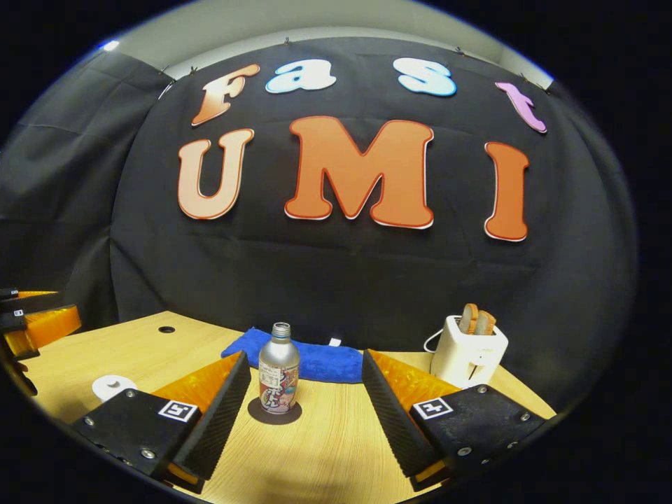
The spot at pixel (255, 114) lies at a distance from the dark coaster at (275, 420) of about 0.865 meters.
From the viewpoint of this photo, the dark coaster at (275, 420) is 0.248 meters away.
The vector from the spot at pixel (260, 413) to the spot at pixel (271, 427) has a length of 0.037 meters.
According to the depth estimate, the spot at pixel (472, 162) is 0.433 meters from the camera.
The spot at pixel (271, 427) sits 0.232 meters from the camera.
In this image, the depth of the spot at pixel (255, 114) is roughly 0.547 meters.
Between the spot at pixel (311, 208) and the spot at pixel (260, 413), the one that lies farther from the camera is the spot at pixel (311, 208).
